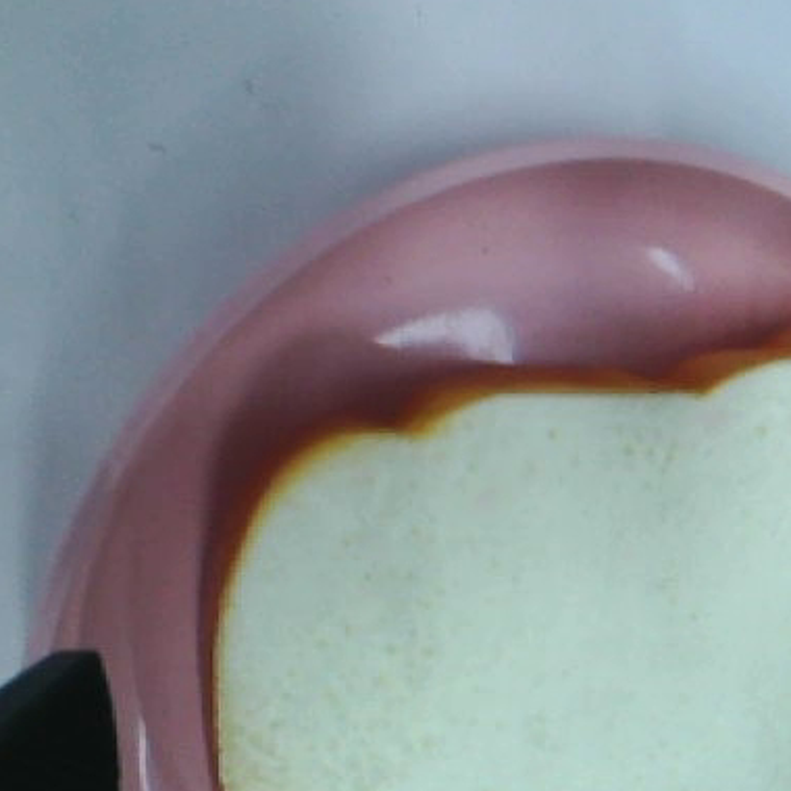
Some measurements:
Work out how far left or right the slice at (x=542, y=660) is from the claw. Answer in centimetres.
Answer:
Roughly 1.3 cm right.
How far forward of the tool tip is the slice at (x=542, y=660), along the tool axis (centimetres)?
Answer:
Still 5.7 cm.
